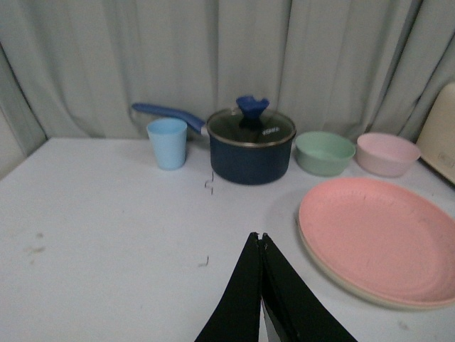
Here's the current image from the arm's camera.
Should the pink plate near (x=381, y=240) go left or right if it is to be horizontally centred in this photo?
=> left
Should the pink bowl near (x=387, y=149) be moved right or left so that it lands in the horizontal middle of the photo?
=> left
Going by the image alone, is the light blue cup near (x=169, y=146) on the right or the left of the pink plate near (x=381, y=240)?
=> left
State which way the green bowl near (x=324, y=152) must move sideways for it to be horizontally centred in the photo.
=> left
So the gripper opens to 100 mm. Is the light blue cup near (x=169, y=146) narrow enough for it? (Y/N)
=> Y
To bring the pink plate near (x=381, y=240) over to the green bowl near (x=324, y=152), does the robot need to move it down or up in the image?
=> up
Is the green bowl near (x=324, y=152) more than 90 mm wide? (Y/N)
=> Y
